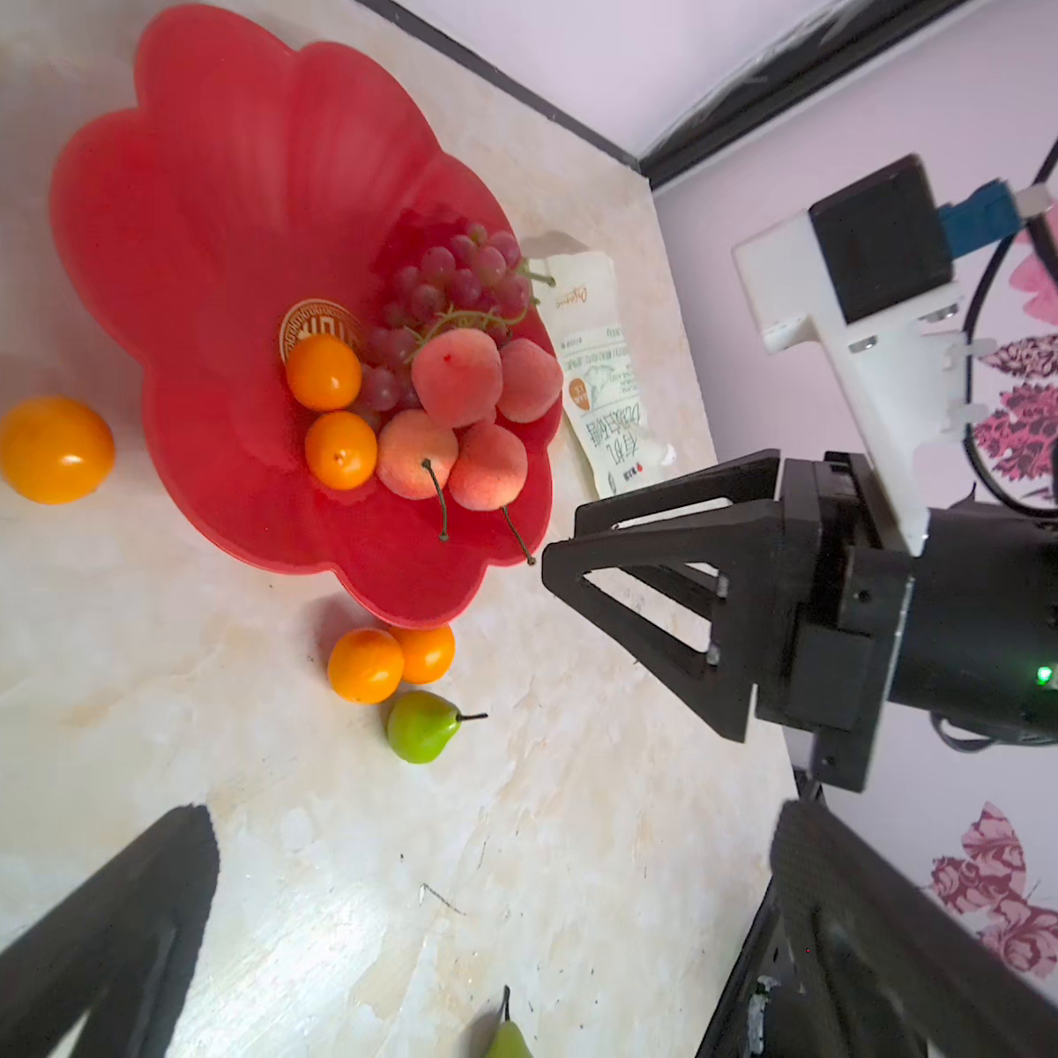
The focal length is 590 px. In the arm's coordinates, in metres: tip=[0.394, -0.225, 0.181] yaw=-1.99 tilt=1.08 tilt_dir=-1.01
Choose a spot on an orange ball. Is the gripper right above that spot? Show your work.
Orange ball: pixel (366, 663)
Going straight down, the gripper lands at: (126, 793)
Error right in the picture: about 0.077 m
Error up in the picture: about 0.044 m
Picture right, in the arm's axes = (cos(yaw), sin(yaw)) = (cos(-1.99), sin(-1.99)) = (-0.407, -0.913)
Picture up, in the arm's axes = (-sin(yaw), cos(yaw)) = (0.913, -0.407)
Move = error right * picture right + error up * picture up = 0.077 * (-0.407, -0.913) + 0.044 * (0.913, -0.407) = (0.009, -0.088) m
Goal = tip + move = (0.394, -0.225) + (0.009, -0.088) = (0.403, -0.313) m
Distance to move = sqrt(0.009^2 + (-0.088)^2) = 0.088 m
Lined up (within 0.02 m)? 0.088 >= 0.02, so no
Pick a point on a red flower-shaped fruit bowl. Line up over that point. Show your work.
Red flower-shaped fruit bowl: pixel (248, 196)
Going straight down, the gripper lands at: (126, 793)
Error right in the picture: about 0.002 m
Error up in the picture: about 0.234 m
Picture right, in the arm's axes = (cos(yaw), sin(yaw)) = (cos(-1.99), sin(-1.99)) = (-0.407, -0.913)
Picture up, in the arm's axes = (-sin(yaw), cos(yaw)) = (0.913, -0.407)
Move = error right * picture right + error up * picture up = 0.002 * (-0.407, -0.913) + 0.234 * (0.913, -0.407) = (0.213, -0.097) m
Goal = tip + move = (0.394, -0.225) + (0.213, -0.097) = (0.607, -0.322) m
Distance to move = sqrt(0.213^2 + (-0.097)^2) = 0.234 m
Lined up before moving (within 0.02 m)? 0.234 >= 0.02, so no
